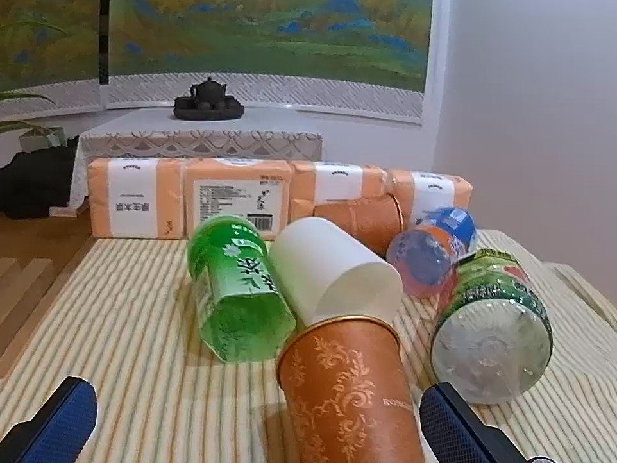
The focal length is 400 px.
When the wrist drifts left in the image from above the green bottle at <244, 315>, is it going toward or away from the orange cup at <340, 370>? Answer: Away from
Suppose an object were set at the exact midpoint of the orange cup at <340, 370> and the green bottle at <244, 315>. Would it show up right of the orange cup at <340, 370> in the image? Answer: No
